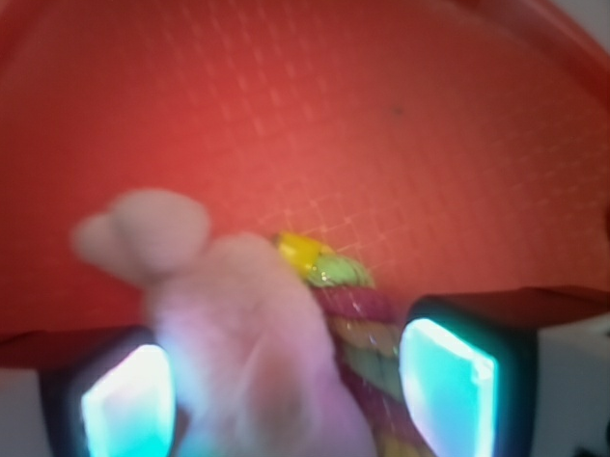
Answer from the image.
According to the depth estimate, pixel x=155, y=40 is ten centimetres from the camera.
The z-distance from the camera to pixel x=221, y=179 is nine centimetres.
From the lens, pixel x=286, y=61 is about ten centimetres away.
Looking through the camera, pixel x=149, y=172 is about nine centimetres away.
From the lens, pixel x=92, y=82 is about nine centimetres away.
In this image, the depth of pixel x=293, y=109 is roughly ten centimetres.
